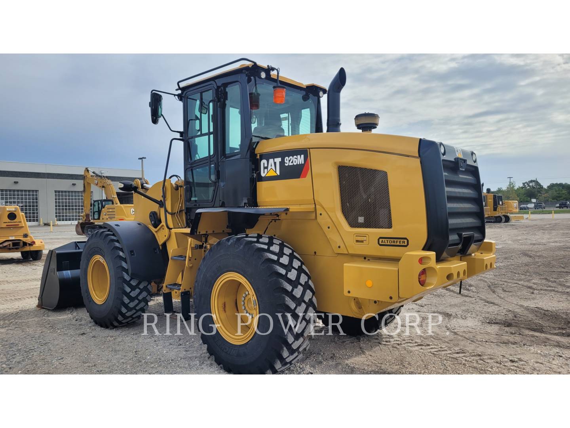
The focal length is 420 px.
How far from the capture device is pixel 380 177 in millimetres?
3695

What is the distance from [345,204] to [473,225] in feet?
4.55

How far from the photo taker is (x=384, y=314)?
5.04m

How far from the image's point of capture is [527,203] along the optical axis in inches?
3083

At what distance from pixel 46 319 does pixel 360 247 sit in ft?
16.8

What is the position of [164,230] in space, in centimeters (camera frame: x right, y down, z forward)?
(-166, 23, 582)

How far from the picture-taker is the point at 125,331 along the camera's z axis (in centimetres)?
555

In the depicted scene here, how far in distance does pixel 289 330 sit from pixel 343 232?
98 cm

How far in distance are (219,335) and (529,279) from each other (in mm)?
7549

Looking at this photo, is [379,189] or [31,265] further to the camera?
[31,265]

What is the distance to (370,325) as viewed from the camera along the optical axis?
5.10 m

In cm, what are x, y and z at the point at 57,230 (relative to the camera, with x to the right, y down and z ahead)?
(-1776, 132, 3300)

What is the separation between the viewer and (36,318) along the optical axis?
6398 mm

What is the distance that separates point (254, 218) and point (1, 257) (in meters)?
15.5

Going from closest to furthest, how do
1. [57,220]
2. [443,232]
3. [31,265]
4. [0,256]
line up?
[443,232] < [31,265] < [0,256] < [57,220]

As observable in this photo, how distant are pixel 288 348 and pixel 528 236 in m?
17.5

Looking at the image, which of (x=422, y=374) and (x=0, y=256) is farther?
(x=0, y=256)

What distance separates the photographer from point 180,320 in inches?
235

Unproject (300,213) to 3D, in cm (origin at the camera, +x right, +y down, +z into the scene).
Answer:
(15, -1, 408)

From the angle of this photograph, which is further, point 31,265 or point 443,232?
point 31,265

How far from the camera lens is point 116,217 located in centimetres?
1938

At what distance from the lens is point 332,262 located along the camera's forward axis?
12.8ft

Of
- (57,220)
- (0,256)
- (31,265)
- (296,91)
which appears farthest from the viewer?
(57,220)
